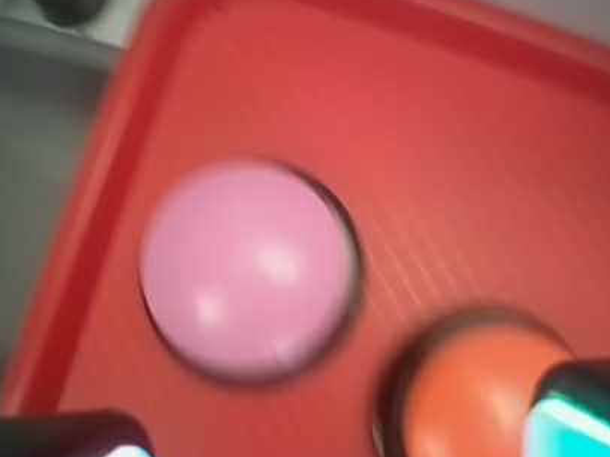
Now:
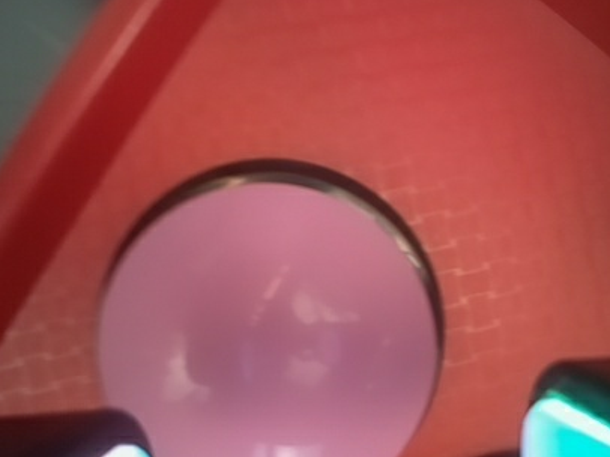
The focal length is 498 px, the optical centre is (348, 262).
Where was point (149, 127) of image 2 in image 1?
[143, 176]
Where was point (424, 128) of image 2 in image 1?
[319, 126]
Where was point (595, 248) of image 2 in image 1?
[464, 170]
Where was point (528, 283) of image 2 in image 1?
[422, 207]
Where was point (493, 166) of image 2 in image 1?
[373, 137]
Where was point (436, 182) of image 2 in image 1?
[338, 158]
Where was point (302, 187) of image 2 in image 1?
[238, 172]
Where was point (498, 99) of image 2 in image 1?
[363, 94]
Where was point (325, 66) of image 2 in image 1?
[244, 108]
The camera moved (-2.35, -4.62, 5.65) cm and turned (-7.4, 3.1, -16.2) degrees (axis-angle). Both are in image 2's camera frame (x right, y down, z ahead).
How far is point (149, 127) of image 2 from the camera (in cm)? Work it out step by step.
In image 1: (143, 176)
Lens distortion: small
With the camera's turn undone = (143, 176) rotated by (7.4, -3.1, 16.2) degrees = (146, 44)
Parallax in y = 44 - 127 = -83 px
Pixels from centre = 44 - 262 = -218 px
Depth = (focal length · move down - pixels from centre · move ahead) / parallax = (498 · (-4.62) - (-218) · 5.65) / (-83) = (-2300.76 - (-1231.7)) / (-83) = -1069.06 / (-83) = 12.9 cm
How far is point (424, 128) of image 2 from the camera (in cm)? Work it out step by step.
In image 1: (319, 126)
Lens distortion: small
With the camera's turn undone = (319, 126) rotated by (7.4, -3.1, 16.2) degrees = (341, 48)
Parallax in x = 341 - 424 = -83 px
Pixels from centre = 341 - 348 = -7 px
Depth = (focal length · move right - pixels from centre · move ahead) / parallax = (498 · (-2.35) - (-7) · 5.65) / (-83) = (-1170.3 - (-39.55)) / (-83) = -1130.75 / (-83) = 13.6 cm
